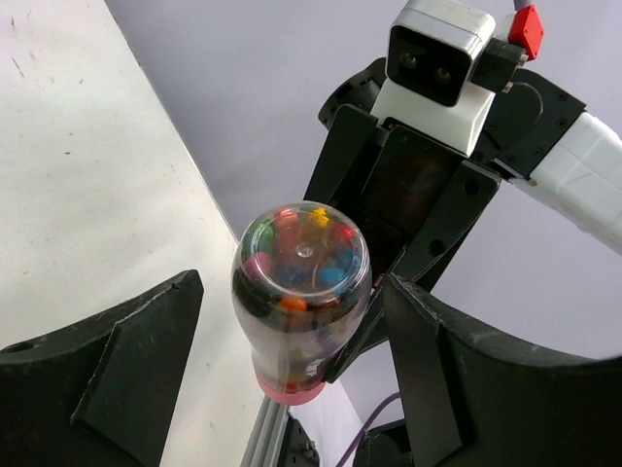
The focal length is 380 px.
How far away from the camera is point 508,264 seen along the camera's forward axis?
548mm

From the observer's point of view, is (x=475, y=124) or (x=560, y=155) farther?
(x=560, y=155)

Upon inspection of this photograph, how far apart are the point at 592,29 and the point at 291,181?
403 mm

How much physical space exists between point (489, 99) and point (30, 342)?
7.99 inches

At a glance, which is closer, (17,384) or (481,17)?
(17,384)

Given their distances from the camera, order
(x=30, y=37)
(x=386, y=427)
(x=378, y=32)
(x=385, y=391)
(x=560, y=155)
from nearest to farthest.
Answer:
(x=560, y=155), (x=30, y=37), (x=386, y=427), (x=378, y=32), (x=385, y=391)

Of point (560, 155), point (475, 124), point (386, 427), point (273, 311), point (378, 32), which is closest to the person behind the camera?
point (273, 311)

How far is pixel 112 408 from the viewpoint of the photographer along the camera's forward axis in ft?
0.275

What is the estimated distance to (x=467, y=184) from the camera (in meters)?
0.180

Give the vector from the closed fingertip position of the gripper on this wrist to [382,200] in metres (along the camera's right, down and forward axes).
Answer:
(0.048, -0.036, 0.056)

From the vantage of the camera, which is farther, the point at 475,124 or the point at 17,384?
the point at 475,124

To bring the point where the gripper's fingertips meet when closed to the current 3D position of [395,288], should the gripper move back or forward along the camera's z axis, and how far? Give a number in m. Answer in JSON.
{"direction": "back", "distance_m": 0.020}

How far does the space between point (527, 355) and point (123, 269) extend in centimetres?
29.5

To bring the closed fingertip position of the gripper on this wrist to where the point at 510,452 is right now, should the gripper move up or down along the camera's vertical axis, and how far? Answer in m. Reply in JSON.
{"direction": "down", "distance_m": 0.019}

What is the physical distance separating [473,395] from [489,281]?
0.550 meters

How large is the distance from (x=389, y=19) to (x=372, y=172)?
0.359 metres

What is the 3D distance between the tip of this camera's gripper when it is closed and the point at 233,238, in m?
0.368

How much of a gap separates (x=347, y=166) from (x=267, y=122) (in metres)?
0.357

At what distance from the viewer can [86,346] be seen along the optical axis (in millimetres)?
76

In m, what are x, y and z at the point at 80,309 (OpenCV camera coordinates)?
(-0.148, 0.048, 0.250)

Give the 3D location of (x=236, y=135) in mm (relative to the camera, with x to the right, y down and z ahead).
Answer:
(-94, -142, 533)

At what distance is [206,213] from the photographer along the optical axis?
46.2 centimetres

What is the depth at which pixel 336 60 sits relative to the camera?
1.603 feet

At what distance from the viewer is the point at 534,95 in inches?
9.27

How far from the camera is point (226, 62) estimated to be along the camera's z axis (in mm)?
505

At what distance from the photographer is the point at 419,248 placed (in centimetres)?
18.2

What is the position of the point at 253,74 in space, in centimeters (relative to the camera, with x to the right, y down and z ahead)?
(-6.7, -21.7, 50.6)
